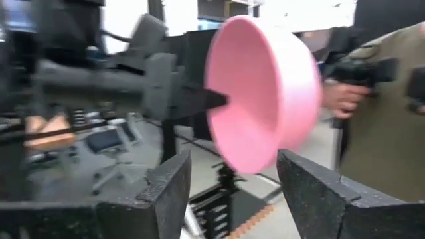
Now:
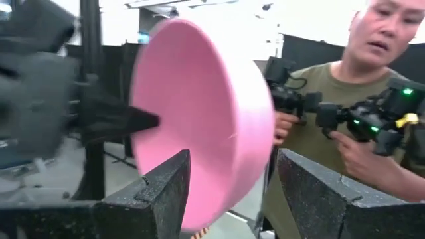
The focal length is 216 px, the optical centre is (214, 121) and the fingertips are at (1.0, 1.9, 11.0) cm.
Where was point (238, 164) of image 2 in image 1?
[281, 137]
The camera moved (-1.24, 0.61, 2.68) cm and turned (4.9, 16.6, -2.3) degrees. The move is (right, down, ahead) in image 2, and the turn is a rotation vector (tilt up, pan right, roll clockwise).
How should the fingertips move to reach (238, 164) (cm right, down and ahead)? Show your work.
Match in image 1: (281, 137)
Lens distortion: small
Without the rotation = (281, 137) rotated by (-4.9, -16.6, 2.3) degrees = (216, 156)
Parallax in x = 216 - 238 = -22 px
Pixels from centre = 216 - 214 = 2 px
Depth = (focal length × move right - pixels from centre × move ahead) / parallax = (216 × (-1.24) - 2 × 2.68) / (-22) = (-267.84 - 5.36) / (-22) = -273.2 / (-22) = 12.4 cm
Right of the camera = (x - centre x) × depth / focal length = (238 - 214) × 12.4 / 216 = 1.4 cm
Down from the camera = (y - centre y) × depth / focal length = (164 - 121) × 12.4 / 216 = 2.5 cm
Offset = (right, down, depth) - fingertips = (1.4, 2.5, 12.4) - (1.0, 1.9, 11.0) = (0.4, 0.6, 1.4) cm
Would the fingertips close on that exact spot? maybe
